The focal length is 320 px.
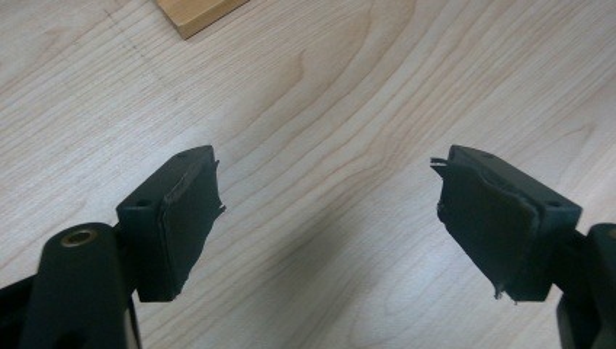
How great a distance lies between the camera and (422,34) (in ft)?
0.601

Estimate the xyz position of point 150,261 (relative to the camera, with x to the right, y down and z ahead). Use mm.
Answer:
(-37, 20, 73)

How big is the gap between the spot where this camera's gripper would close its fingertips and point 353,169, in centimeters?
5.5

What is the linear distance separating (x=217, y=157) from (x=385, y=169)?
85 mm

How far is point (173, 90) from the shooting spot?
0.167m

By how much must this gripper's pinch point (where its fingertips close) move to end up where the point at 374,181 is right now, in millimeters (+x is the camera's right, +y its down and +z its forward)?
(28, 8, 50)

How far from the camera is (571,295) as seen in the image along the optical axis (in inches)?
2.58

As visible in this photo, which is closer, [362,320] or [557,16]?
[362,320]

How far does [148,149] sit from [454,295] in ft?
0.536

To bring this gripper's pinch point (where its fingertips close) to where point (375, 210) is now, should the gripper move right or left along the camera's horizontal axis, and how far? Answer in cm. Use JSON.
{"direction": "right", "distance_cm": 2.8}

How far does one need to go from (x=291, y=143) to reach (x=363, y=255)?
0.066 m

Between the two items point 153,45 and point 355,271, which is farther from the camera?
point 153,45

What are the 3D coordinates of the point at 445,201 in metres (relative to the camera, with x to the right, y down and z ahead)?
(0.045, 0.009, 0.102)

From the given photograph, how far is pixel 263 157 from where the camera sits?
0.521 ft

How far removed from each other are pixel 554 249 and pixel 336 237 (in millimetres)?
91

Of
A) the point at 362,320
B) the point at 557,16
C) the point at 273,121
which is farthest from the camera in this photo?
the point at 557,16

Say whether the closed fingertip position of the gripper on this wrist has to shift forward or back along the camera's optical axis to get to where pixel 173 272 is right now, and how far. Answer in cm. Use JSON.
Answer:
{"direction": "back", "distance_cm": 3.2}

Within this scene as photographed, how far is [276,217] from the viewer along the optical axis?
0.496 feet

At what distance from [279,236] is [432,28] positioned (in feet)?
0.487

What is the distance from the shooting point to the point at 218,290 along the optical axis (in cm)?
14.2

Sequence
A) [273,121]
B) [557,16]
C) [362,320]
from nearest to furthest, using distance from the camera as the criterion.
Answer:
[362,320], [273,121], [557,16]

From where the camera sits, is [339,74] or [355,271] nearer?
[355,271]

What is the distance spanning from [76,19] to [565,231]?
0.237 meters

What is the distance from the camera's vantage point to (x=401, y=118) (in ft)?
0.550

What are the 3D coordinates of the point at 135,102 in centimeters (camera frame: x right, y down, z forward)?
(-9.0, -3.8, 16.4)

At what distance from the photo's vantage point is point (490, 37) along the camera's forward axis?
0.185 meters

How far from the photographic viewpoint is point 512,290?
76 millimetres
